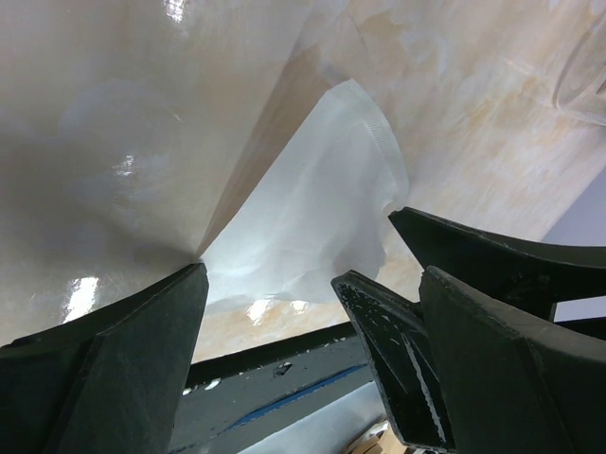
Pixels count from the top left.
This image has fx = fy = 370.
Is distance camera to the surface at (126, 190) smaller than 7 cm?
no
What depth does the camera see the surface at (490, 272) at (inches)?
7.5 in
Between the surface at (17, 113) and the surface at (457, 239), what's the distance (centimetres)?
18.4 cm
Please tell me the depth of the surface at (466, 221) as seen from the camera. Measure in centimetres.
32.9 cm
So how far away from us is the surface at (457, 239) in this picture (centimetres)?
19.3 cm
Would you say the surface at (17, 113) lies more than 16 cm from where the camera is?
no
